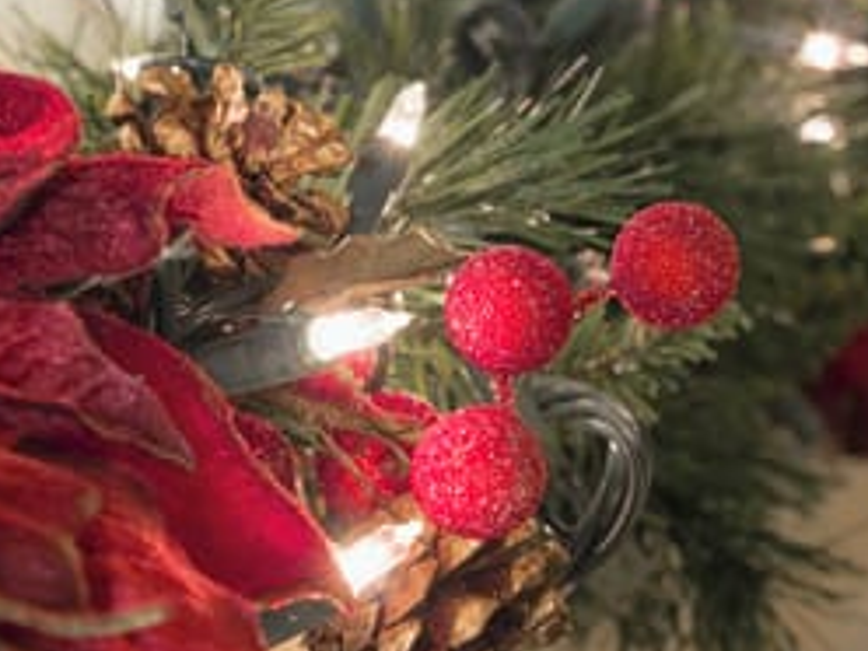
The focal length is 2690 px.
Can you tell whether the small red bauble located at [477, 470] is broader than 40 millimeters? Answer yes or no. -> no
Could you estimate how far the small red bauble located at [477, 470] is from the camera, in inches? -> 14.6 inches
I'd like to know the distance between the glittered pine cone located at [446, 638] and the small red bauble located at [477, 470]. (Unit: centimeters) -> 2.6 centimeters
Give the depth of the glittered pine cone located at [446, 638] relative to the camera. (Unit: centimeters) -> 37.9 centimeters
